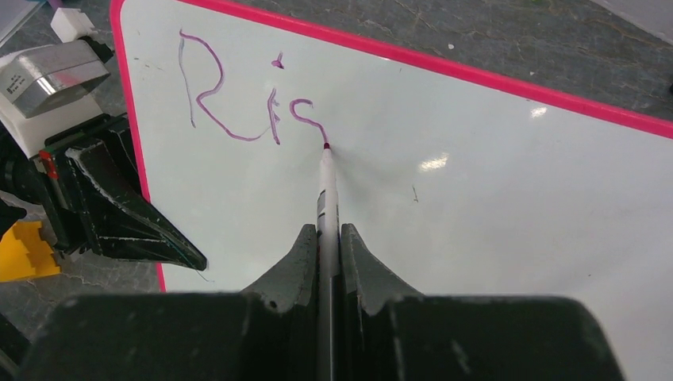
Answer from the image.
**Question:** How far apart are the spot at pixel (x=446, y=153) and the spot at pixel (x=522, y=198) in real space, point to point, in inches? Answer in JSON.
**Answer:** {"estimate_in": 1.7}

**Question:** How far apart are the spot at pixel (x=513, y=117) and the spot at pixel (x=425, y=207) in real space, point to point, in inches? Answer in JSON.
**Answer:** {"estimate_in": 2.5}

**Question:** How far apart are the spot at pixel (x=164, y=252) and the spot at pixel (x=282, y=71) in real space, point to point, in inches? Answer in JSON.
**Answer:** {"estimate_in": 7.2}

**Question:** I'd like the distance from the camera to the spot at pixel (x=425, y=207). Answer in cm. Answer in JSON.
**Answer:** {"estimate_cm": 19.0}

